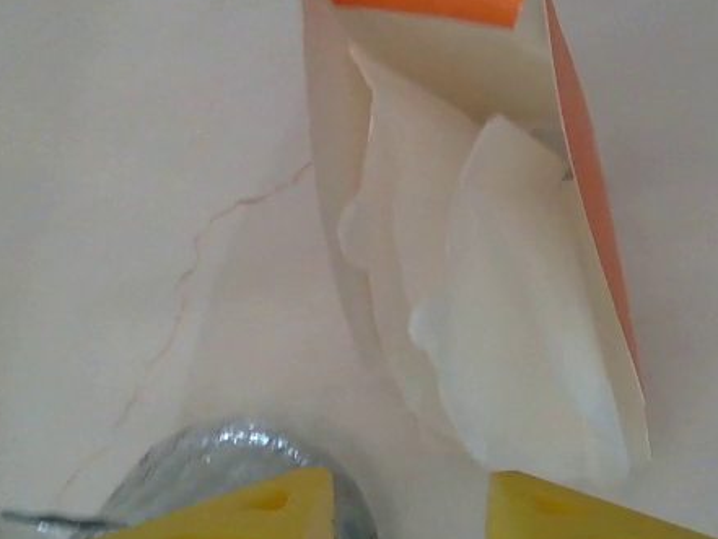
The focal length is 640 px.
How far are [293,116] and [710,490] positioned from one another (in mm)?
217

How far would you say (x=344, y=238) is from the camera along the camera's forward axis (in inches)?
5.88

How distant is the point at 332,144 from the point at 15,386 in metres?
0.221

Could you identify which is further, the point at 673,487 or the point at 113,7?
the point at 113,7

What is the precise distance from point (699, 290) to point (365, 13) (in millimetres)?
163

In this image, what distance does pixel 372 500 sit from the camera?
248 mm

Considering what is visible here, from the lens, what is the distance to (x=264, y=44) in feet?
0.917

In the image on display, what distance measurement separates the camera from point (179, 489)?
0.258 metres

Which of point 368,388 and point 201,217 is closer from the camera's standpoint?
point 368,388

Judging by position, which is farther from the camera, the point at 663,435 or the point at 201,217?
the point at 201,217

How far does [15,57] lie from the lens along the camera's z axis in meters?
0.310

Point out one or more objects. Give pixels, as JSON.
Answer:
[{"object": "carton", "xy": [601, 207]}, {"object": "coffee filters", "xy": [512, 313]}]

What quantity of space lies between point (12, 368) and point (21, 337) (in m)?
0.014

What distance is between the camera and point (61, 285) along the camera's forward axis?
0.955 feet

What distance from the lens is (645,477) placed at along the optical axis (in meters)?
0.225

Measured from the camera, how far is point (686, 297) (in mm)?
227

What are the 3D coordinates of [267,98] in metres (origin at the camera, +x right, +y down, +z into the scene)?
(-0.038, -0.073, 0.276)

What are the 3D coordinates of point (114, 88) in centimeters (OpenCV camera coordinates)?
(-11.0, -8.1, 29.5)
